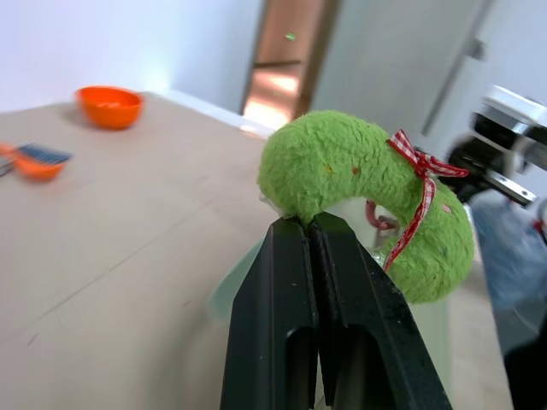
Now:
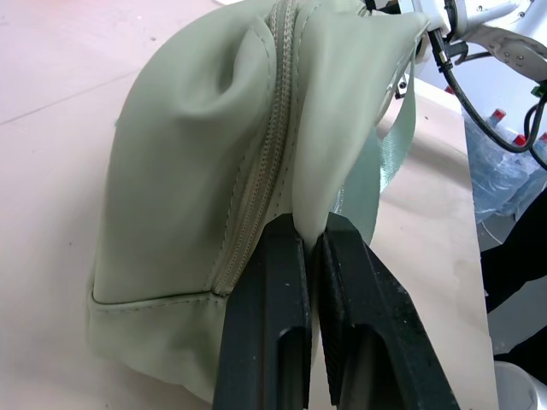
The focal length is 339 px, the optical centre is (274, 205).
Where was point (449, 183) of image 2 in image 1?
[471, 300]
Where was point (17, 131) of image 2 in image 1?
[108, 288]
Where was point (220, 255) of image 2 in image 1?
out of view
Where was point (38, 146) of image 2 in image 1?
[125, 300]
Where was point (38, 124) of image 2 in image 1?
[123, 278]
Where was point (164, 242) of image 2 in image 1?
out of view
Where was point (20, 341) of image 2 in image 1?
out of view
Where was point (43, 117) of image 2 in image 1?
[125, 271]
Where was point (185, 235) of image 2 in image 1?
out of view
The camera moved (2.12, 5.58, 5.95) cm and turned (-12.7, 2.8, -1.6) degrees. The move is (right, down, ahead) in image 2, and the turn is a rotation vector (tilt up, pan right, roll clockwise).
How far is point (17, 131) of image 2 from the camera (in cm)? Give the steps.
Match in image 1: (108, 288)
Lens distortion: too large to triangulate
Depth ≈ 23.7 cm
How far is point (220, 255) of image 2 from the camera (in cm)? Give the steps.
Match in image 1: out of view, so can't triangulate
Depth ≈ 10.1 cm
